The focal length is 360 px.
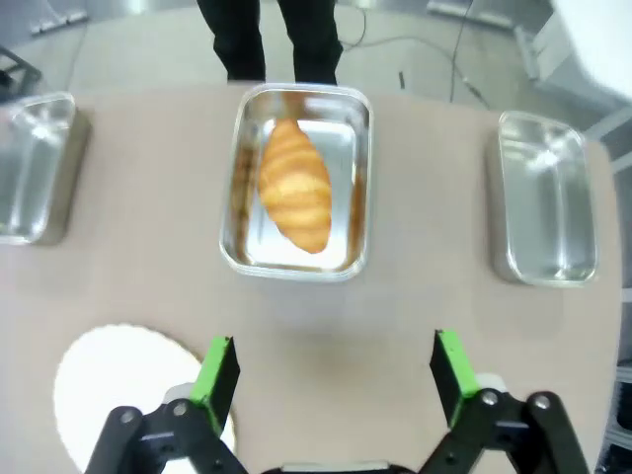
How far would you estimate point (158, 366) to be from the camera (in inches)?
12.67

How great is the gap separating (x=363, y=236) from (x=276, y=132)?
0.452ft

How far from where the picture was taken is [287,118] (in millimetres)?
362

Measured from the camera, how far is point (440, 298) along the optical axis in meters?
0.348

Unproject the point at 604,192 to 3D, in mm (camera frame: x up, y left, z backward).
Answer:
(72, -397, -373)

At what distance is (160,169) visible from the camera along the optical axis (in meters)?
0.368

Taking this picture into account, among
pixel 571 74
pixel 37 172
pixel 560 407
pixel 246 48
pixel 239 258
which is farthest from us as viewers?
pixel 571 74

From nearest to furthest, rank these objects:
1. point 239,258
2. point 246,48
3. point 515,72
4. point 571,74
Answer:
point 239,258 < point 246,48 < point 571,74 < point 515,72

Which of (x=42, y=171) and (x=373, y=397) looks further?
(x=42, y=171)

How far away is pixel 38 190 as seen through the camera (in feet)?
1.174

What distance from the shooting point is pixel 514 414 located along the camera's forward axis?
8.4 centimetres

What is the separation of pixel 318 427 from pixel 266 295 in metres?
0.143

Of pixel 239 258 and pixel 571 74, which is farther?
pixel 571 74

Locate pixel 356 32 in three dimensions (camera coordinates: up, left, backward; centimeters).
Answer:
(97.1, -18.5, -142.7)

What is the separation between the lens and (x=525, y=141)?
358 millimetres

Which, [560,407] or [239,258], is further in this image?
[239,258]

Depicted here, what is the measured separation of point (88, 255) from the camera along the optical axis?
351 mm

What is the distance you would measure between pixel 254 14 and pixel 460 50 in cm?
104.3

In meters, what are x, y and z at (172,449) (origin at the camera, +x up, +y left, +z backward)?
(-0.060, 0.042, -0.087)

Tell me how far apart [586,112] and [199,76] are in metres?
1.932

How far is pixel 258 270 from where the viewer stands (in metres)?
0.300

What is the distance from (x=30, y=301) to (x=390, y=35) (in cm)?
165.7

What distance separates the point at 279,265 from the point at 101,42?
1.967 m
